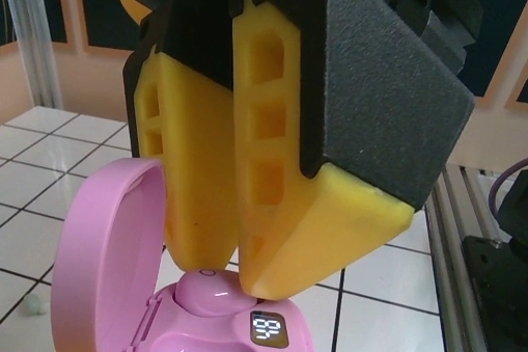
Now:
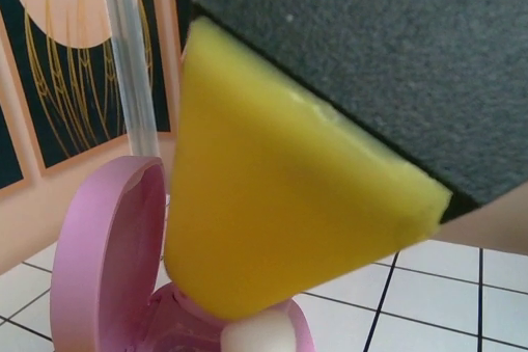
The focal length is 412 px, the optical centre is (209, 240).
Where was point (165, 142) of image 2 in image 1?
[63, 55]
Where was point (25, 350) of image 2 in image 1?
out of view
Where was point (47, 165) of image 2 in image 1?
out of view
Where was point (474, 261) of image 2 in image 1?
hidden
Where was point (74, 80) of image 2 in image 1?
out of view
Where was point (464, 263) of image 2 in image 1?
hidden
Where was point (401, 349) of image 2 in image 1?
hidden
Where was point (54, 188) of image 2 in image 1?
out of view
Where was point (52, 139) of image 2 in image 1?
out of view
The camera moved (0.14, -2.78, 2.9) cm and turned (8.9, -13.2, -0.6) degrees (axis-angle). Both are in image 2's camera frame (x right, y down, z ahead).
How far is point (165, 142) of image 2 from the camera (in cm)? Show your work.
Match in image 1: (63, 55)
Lens distortion: small
Corrected for the turn = (63, 55) rotated by (-8.9, 13.2, 0.6) degrees = (170, 134)
Parallax in y = 134 - 142 = -8 px, too small to triangulate
Estimated depth ≈ 82.6 cm
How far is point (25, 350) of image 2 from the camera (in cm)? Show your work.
Match in image 1: out of view, so can't triangulate
Estimated depth ≈ 45.7 cm
